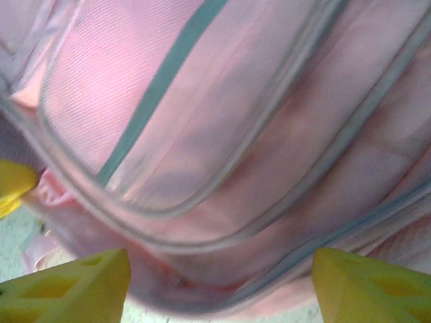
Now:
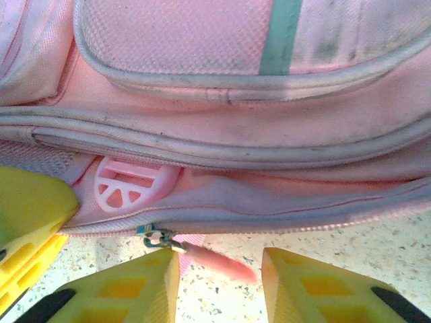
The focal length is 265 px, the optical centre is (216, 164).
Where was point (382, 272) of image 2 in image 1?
out of view
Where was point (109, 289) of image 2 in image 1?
on the gripper
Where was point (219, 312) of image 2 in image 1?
out of view
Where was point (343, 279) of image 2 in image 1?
on the gripper
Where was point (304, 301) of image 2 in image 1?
on the gripper
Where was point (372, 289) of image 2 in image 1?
on the gripper
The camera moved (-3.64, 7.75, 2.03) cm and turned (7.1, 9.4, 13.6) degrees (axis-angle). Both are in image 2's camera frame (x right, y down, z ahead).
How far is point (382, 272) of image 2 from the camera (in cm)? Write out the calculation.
Same point in image 1: out of view, so can't triangulate
Depth ≈ 14.0 cm
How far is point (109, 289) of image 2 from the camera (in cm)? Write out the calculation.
Same point in image 1: it moves with the camera, so can't triangulate
Depth ≈ 7.0 cm
